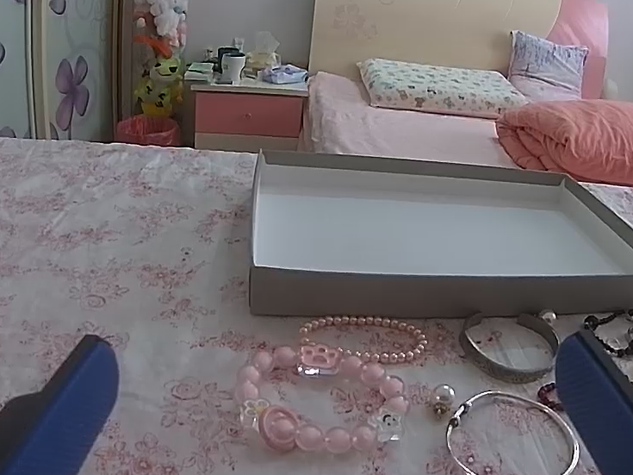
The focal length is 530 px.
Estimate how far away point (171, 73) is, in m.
2.10
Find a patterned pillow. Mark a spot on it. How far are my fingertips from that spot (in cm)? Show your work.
Where the fingertips would meet: at (338, 332), depth ≈ 13.1 cm
Patterned pillow: at (395, 84), depth ≈ 198.5 cm
Forward = object depth - fingertip depth = 198.5 - 13.1 = 185.4 cm
Right of the fingertips ≈ 21.6 cm
Down from the fingertips ≈ -45.3 cm
Distance = √(forward² + right² + down²) = √(185.4² + 21.6² + (-45.3)²) = 192.1 cm
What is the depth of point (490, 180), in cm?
52.9
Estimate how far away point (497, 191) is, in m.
0.53
